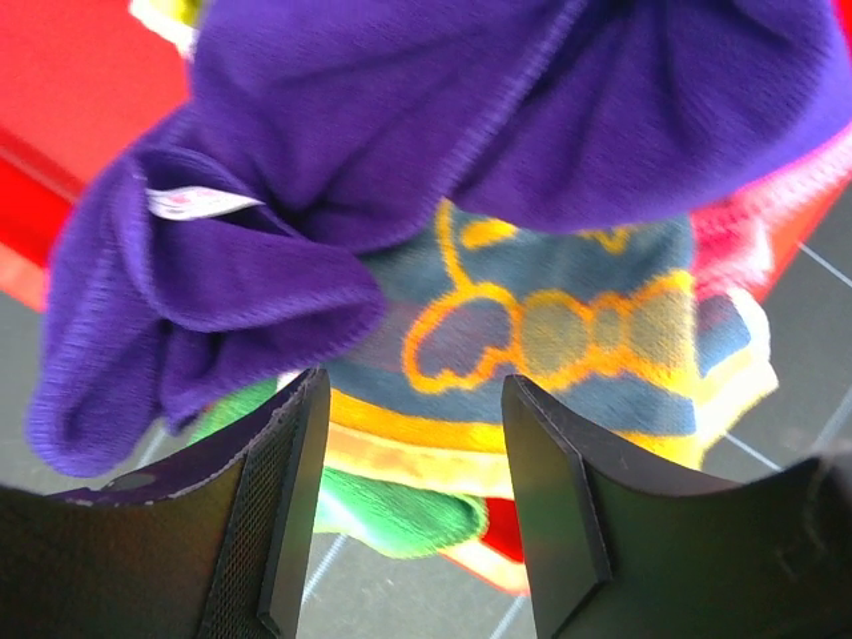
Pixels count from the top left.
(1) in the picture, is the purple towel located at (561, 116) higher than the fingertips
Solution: yes
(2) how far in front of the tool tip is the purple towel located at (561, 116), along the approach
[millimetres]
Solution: 52mm
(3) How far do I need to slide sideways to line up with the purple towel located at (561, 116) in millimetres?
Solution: 40mm to the right
